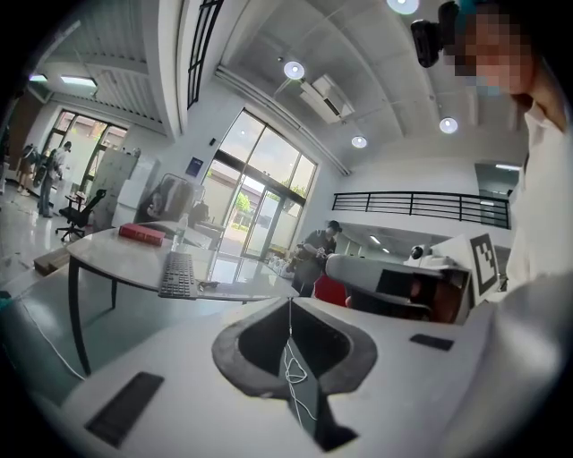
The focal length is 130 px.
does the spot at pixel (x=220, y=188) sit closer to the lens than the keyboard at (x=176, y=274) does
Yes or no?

no

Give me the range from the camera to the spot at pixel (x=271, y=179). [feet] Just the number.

14.3

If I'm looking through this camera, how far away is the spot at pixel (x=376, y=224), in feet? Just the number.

13.1

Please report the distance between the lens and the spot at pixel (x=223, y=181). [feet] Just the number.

11.8

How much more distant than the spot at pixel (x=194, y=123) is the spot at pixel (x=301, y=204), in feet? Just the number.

8.9

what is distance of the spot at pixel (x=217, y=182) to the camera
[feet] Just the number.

11.5

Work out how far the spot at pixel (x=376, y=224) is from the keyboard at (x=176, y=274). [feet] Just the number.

16.2

